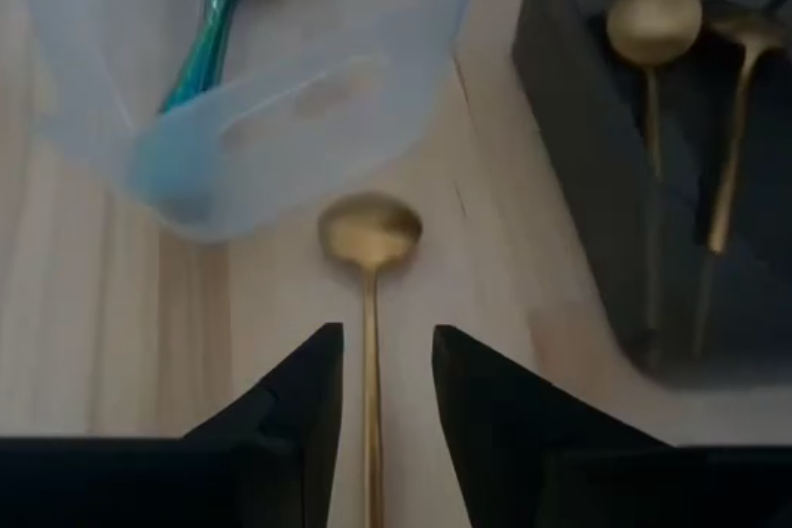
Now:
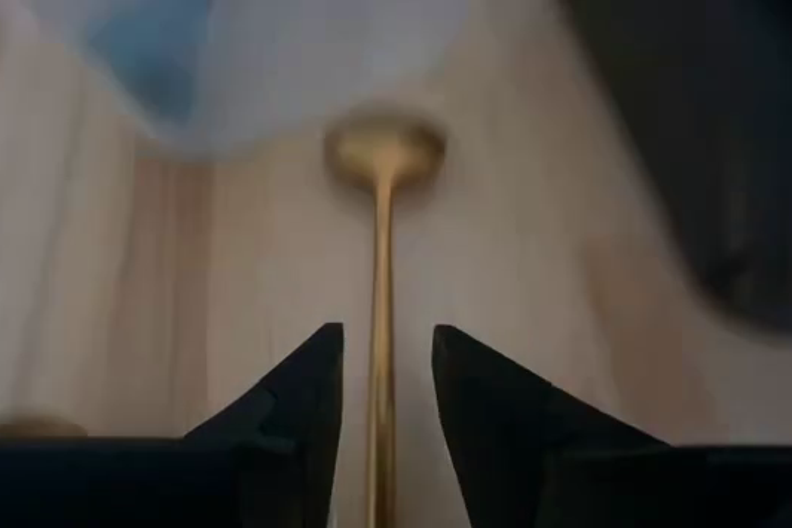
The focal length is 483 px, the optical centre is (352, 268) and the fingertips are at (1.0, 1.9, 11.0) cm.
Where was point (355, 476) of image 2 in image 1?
[351, 501]
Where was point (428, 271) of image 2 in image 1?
[407, 334]
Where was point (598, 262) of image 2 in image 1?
[543, 327]
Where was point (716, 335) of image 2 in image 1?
[634, 391]
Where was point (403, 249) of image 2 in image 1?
[386, 316]
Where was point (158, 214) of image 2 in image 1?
[184, 299]
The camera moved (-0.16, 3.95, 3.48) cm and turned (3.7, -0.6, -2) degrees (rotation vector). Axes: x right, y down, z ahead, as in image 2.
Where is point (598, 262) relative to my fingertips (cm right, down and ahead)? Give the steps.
Same point in image 1: (543, 327)
Lens distortion: small
Corrected for the turn = (543, 327) rotated by (-3.7, 0.6, 2) degrees = (548, 366)
Parallax in y = 366 - 262 = 104 px
Pixels from centre = 366 - 268 = 98 px
Depth = (focal length × move down - pixels from centre × move ahead) / parallax = (483 × 3.95 - 98 × 3.48) / 104 = (1907.85 - 341.04) / 104 = 1566.81 / 104 = 15.1 cm
Right of the camera = (x - centre x) × depth / focal length = (598 - 352) × 15.1 / 483 = 7.7 cm
Down from the camera = (y - centre y) × depth / focal length = (262 - 268) × 15.1 / 483 = -0.2 cm
Offset = (right, down, depth) - fingertips = (7.7, -0.2, 15.1) - (1.0, 1.9, 11.0) = (6.7, -2.1, 4.1) cm
Is that point where the fingertips would close? no
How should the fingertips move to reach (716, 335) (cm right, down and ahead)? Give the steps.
Same point in image 1: (634, 391)
Lens distortion: small
Corrected for the turn = (634, 391) rotated by (-3.7, 0.6, 2) degrees = (641, 436)
Parallax in y = 436 - 335 = 101 px
Pixels from centre = 436 - 268 = 168 px
Depth = (focal length × move down - pixels from centre × move ahead) / parallax = (483 × 3.95 - 168 × 3.48) / 101 = (1907.85 - 584.64) / 101 = 1323.21 / 101 = 13.1 cm
Right of the camera = (x - centre x) × depth / focal length = (716 - 352) × 13.1 / 483 = 9.9 cm
Down from the camera = (y - centre y) × depth / focal length = (335 - 268) × 13.1 / 483 = 1.8 cm
Offset = (right, down, depth) - fingertips = (9.9, 1.8, 13.1) - (1.0, 1.9, 11.0) = (8.9, -0.1, 2.1) cm
Is that point where the fingertips would close? no
